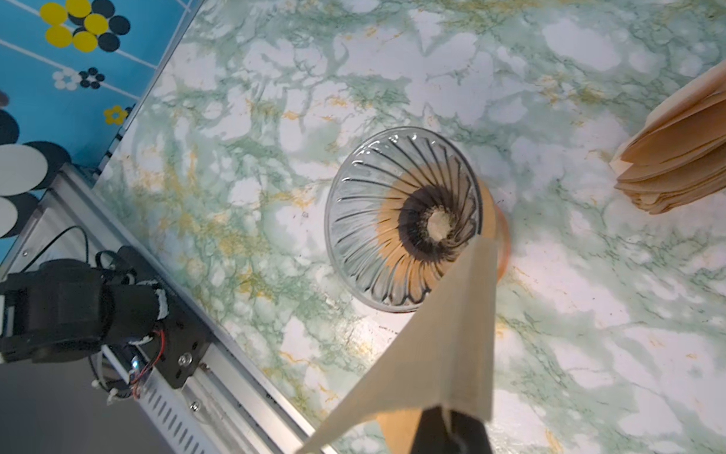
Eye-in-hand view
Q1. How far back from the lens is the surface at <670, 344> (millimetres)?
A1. 296 millimetres or so.

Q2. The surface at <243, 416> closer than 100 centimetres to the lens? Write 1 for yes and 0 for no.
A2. 1

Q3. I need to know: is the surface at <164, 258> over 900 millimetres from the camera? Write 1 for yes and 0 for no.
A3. 0

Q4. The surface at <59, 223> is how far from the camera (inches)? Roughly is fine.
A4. About 28 inches.

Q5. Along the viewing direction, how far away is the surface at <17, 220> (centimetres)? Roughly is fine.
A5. I'd say 74 centimetres.

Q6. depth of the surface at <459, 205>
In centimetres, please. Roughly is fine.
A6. Its depth is about 29 centimetres.

